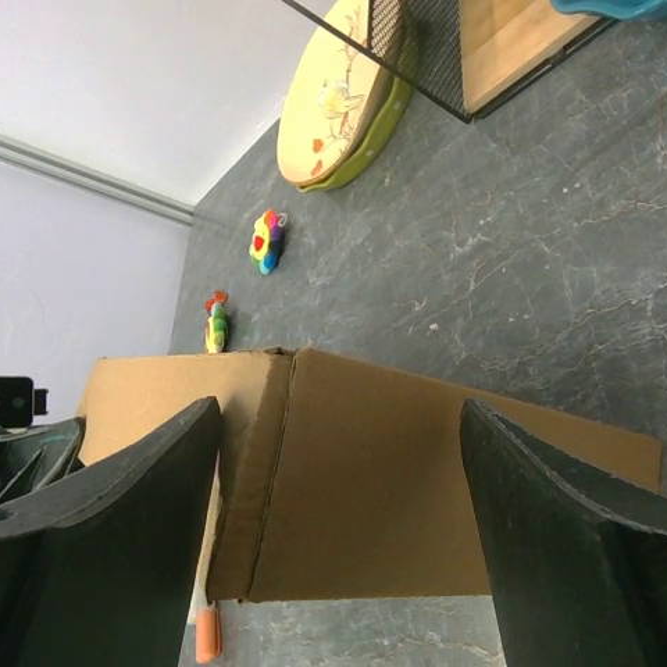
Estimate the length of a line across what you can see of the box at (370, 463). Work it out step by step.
Physical size ≈ 6.1 cm
Opposite edges: (368, 364), (375, 596)
Size in the image = √((375 - 368)² + (596 - 364)²) = 232 px
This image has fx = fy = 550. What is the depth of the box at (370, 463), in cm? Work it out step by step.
Depth = focal length × physical size / size in the image = 550 × 6.1 / 232 = 14.5 cm
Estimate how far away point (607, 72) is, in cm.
29.6
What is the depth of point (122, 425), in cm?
25.1
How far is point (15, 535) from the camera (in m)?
0.060
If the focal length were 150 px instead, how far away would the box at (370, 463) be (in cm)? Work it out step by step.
Depth = focal length × physical size / size in the image = 150 × 6.1 / 232 = 3.9 cm
